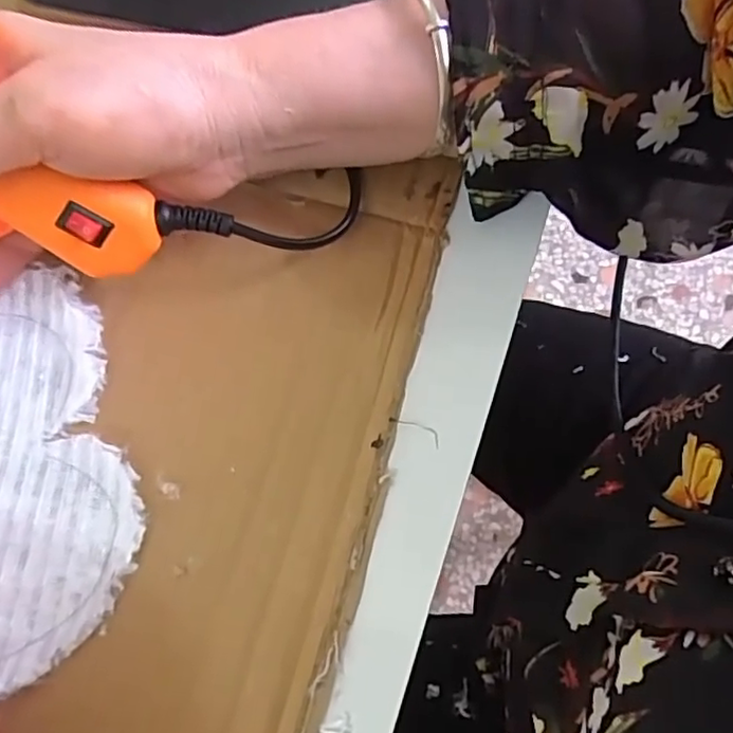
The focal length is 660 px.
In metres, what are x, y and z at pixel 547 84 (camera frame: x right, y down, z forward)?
(0.063, -0.098, 0.219)

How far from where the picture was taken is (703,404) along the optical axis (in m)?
0.246

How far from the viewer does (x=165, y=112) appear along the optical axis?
203 mm

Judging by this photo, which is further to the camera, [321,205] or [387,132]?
[321,205]

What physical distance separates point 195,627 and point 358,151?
0.581 feet

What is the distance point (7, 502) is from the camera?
23.8cm

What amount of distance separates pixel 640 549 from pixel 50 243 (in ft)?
0.815

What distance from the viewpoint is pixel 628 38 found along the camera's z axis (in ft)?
0.718

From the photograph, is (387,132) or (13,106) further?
(387,132)

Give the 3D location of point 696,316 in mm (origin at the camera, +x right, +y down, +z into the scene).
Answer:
(272, -42, 519)

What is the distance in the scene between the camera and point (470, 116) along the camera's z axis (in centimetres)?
22.5

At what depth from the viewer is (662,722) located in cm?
17.7

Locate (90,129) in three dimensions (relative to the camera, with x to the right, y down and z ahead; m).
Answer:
(-0.079, -0.070, 0.193)

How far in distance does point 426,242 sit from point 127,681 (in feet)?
0.618

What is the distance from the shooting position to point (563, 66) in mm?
217

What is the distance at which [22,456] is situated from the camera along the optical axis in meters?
0.242

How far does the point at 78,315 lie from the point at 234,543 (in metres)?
0.103

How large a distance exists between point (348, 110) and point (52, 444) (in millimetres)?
159

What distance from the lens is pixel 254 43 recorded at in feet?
0.713

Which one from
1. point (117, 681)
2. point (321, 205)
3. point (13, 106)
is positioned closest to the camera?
point (13, 106)

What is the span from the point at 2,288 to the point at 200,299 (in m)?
0.072

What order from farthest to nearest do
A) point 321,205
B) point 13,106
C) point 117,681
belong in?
point 321,205
point 117,681
point 13,106
